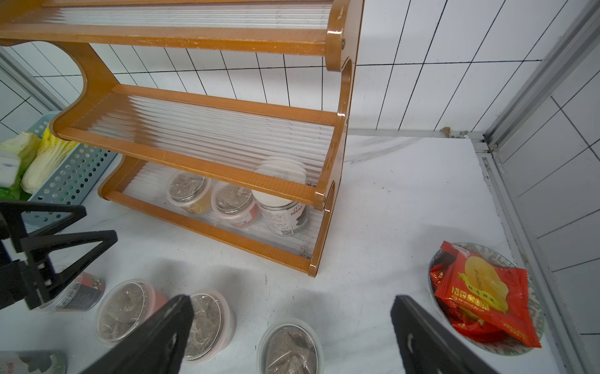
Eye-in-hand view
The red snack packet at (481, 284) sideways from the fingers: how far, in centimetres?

Right: 22.6 centimetres

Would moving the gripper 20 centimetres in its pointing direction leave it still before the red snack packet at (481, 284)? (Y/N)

N

